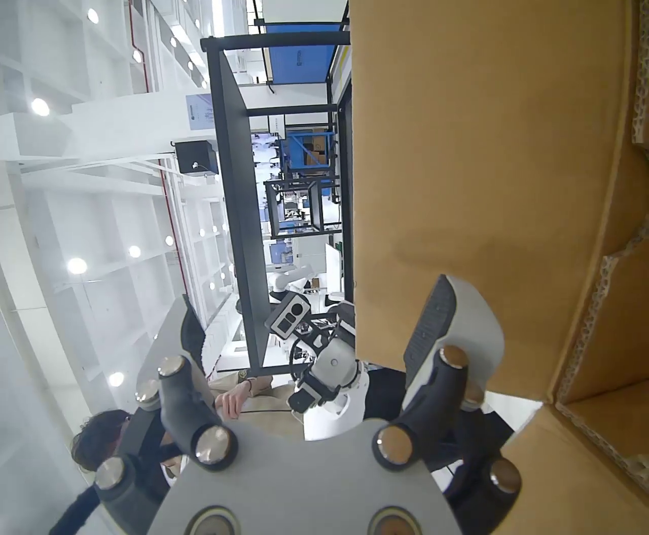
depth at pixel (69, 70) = 106 inches
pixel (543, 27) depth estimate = 3 inches
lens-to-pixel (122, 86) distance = 136 inches
